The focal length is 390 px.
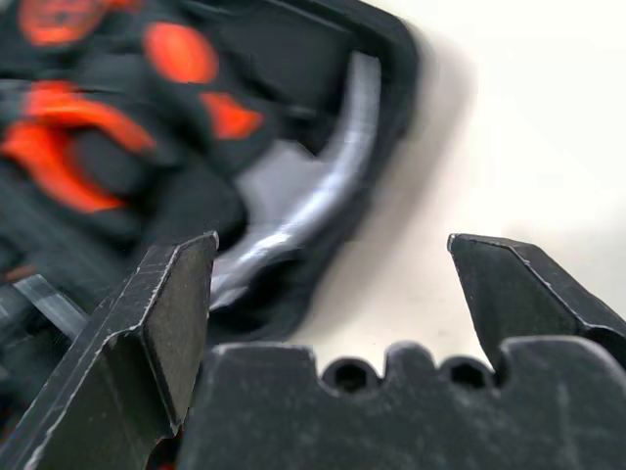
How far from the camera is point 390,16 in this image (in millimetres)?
141

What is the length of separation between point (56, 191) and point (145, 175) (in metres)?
0.037

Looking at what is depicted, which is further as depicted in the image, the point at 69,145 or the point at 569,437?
the point at 69,145

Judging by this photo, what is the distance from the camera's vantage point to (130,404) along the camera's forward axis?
0.193ft

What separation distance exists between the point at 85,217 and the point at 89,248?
0.040 ft

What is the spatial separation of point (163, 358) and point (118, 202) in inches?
4.30

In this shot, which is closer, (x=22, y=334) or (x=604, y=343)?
(x=604, y=343)

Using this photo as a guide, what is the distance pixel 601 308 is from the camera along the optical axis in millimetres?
61

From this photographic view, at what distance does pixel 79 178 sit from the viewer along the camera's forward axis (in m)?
0.154

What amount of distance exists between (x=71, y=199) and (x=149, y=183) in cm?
3.2

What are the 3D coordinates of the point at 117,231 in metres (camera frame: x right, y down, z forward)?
(-0.075, -0.001, 0.152)

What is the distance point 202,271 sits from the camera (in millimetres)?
91

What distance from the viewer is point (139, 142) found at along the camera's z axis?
14.9cm

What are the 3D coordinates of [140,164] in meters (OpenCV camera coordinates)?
(-0.065, -0.027, 0.150)

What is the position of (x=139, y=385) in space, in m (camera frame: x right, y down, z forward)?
(-0.027, 0.024, 0.060)

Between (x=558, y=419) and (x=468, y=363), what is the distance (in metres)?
0.013

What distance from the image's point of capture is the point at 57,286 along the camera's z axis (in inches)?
6.27

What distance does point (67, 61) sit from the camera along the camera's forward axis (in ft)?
0.596

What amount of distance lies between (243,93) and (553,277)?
4.88 inches

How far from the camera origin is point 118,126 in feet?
0.491

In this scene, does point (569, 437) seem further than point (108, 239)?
No
